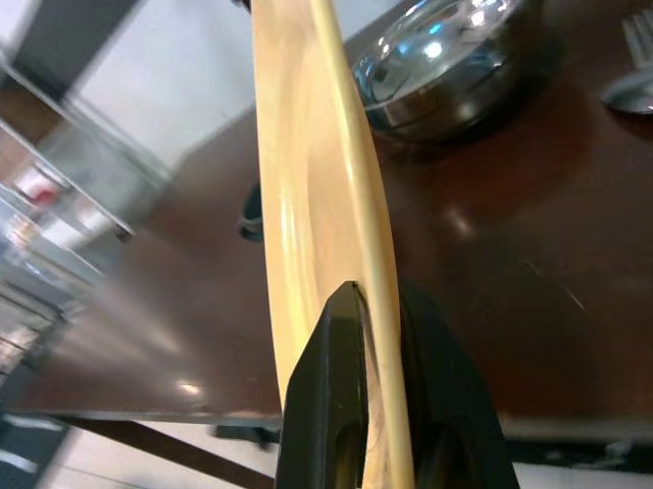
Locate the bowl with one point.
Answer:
(449, 60)

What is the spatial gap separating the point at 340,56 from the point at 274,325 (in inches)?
6.72

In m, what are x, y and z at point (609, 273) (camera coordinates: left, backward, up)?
(-0.137, -0.200, -0.016)

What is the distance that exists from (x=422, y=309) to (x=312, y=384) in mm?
27

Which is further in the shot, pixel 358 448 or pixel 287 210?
pixel 287 210

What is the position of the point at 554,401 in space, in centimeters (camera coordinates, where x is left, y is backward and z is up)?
(-10.1, -18.3, -7.2)

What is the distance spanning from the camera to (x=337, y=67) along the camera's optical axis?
0.076m

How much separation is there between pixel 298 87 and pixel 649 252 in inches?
7.13

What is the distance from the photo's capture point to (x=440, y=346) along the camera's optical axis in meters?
0.074

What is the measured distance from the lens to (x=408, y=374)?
7.2cm

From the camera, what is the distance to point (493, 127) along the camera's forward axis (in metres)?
0.323

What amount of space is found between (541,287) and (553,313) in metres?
0.017

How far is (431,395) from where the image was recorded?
65 mm

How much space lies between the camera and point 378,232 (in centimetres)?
7.4

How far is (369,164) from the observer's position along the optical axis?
74 mm

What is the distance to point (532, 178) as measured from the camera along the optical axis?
26.8cm

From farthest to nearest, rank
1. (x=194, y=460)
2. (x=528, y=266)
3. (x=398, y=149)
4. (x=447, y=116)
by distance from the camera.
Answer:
(x=194, y=460) > (x=398, y=149) > (x=447, y=116) > (x=528, y=266)

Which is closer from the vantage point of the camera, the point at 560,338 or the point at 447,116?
the point at 560,338
